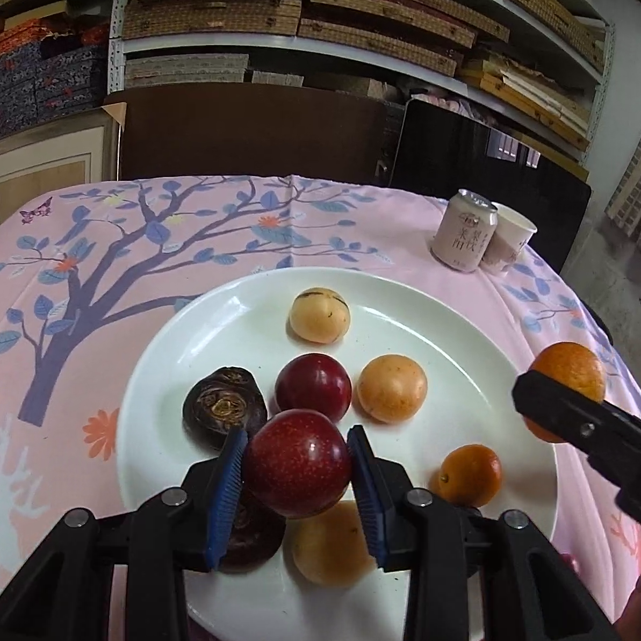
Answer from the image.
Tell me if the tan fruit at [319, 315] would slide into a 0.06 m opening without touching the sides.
yes
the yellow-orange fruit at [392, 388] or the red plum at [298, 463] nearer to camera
the red plum
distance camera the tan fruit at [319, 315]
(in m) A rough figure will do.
approx. 0.21 m
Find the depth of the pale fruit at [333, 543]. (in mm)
approx. 111 mm
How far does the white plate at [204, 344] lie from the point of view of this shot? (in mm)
approx. 195 mm
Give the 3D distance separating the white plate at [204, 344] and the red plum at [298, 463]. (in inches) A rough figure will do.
approx. 5 in
